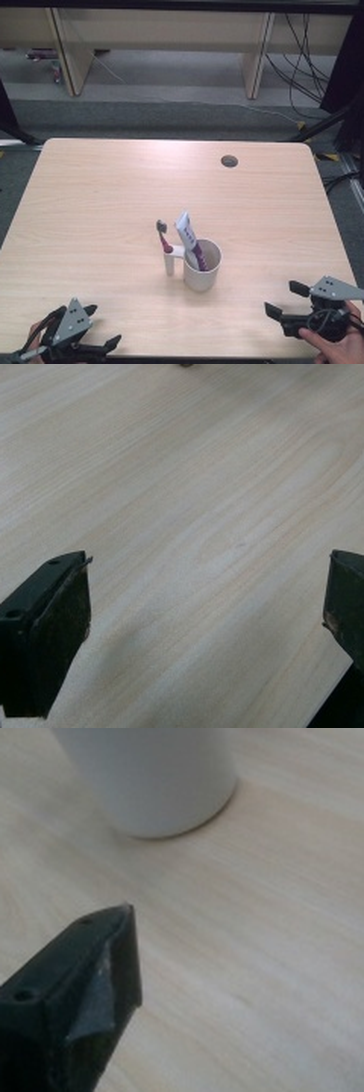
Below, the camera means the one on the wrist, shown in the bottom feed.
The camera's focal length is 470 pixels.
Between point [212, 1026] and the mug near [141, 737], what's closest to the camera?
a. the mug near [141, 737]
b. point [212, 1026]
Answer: b
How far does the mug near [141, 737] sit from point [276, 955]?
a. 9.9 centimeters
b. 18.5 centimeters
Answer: a
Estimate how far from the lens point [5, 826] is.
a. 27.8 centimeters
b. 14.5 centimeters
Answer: a
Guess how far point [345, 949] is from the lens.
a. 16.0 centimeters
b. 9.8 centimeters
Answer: a
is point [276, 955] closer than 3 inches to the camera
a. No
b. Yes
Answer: a
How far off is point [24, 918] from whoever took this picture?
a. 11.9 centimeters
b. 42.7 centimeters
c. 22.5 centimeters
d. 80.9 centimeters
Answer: c
